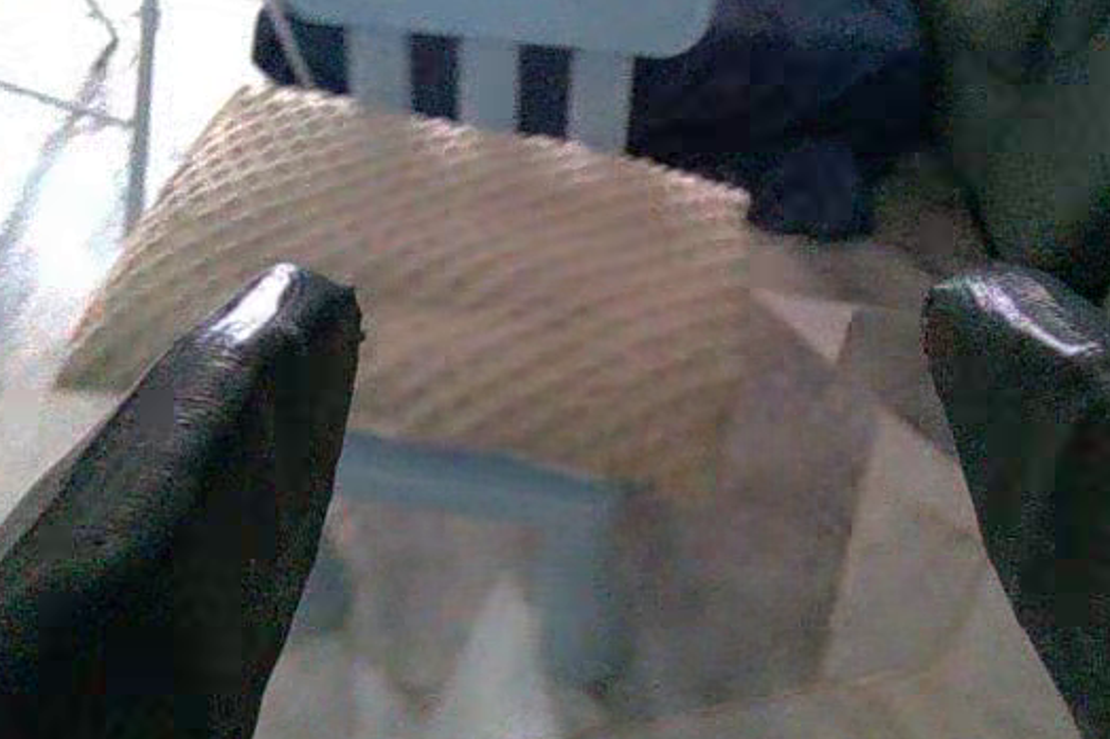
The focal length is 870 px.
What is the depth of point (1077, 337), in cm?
7.9
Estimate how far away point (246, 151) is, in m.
0.615
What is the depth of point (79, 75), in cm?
133.9
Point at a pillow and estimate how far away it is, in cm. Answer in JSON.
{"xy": [553, 295], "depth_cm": 53.5}
